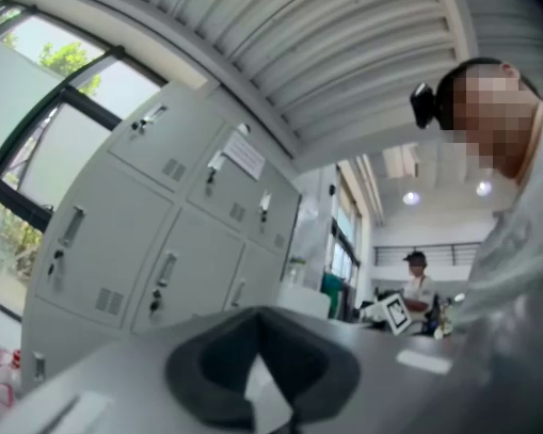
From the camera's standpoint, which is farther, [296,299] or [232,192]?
[296,299]

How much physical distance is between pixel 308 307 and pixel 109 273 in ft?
3.180

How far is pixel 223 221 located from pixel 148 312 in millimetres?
404

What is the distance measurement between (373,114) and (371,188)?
14.014 feet

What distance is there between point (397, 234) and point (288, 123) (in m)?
6.479

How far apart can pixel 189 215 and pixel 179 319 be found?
348 mm

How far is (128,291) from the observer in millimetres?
318

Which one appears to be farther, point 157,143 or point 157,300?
point 157,143

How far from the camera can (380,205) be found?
5.482 m

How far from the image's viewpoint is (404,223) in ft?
18.385

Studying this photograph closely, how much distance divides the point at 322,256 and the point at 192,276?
115.4 cm

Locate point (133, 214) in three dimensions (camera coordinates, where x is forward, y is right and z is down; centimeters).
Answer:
(36.4, -38.9, -1.3)

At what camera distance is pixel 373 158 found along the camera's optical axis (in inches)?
168.61

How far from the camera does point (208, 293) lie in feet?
1.647

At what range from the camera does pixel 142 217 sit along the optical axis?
0.382 meters

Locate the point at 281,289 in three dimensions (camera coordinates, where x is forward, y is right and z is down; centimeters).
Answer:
(79.1, 5.5, 37.9)

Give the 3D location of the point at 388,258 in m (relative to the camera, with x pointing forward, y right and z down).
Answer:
(5.576, 4.680, 1.562)

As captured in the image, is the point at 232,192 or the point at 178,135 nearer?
the point at 178,135

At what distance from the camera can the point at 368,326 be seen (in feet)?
0.710

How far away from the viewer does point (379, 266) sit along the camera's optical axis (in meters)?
5.721

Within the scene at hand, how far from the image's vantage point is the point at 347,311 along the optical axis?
2136mm

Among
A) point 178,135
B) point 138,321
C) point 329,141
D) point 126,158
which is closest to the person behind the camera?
point 138,321

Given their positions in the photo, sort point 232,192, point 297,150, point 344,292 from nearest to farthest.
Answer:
point 232,192, point 297,150, point 344,292
